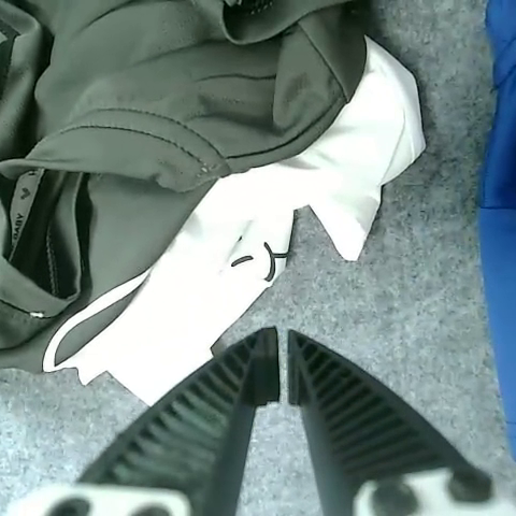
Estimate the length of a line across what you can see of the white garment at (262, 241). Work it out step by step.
Physical size ≈ 18.1 cm
Opposite edges: (117, 378), (418, 96)
Size in pixels = √((418 − 117)² + (378 − 96)²) = 412 px
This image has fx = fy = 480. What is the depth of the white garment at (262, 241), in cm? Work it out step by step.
Distance = focal length × physical size / size in pixels = 480 × 18.1 / 412 = 21.1 cm
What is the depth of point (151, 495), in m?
0.075
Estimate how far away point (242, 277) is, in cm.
21.0
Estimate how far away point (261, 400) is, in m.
0.122
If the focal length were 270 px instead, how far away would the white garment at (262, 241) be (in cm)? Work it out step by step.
Distance = focal length × physical size / size in pixels = 270 × 18.1 / 412 = 11.9 cm
